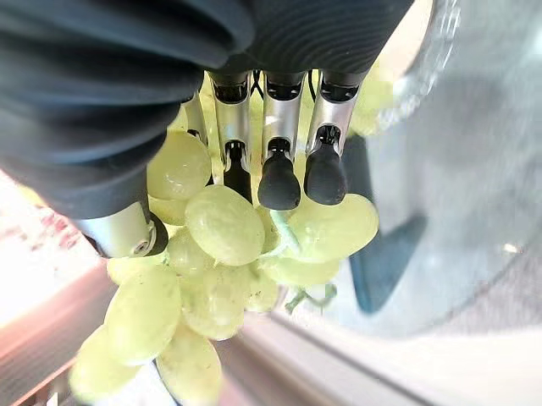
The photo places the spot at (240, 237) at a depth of 99mm.
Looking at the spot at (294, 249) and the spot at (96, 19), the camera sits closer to the spot at (96, 19).
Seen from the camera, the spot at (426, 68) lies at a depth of 308mm.
